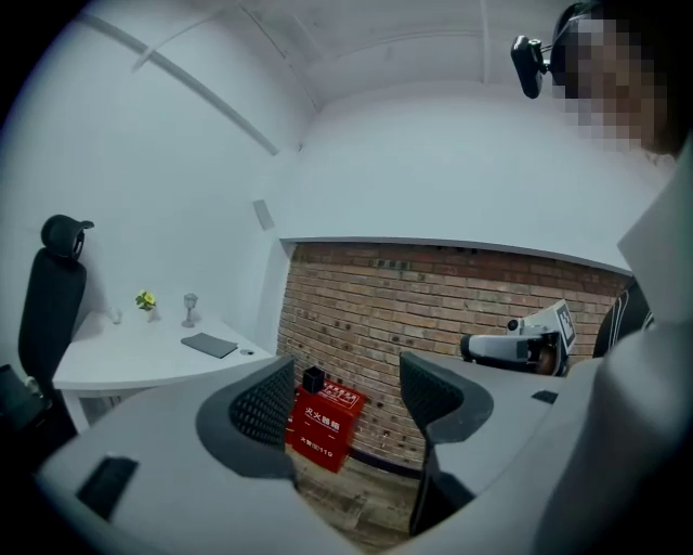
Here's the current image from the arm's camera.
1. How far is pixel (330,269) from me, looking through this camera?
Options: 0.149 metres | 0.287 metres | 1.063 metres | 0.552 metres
1.063 metres
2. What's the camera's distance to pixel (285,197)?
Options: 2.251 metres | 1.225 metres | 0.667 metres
1.225 metres
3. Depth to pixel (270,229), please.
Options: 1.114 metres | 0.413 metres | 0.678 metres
1.114 metres
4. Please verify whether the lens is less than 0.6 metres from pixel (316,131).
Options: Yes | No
No
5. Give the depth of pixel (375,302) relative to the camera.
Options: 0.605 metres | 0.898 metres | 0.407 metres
0.898 metres
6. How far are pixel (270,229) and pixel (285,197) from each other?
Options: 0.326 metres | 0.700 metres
0.326 metres
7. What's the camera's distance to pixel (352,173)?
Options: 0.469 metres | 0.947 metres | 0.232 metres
0.947 metres
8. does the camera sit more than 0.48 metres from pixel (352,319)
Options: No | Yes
Yes
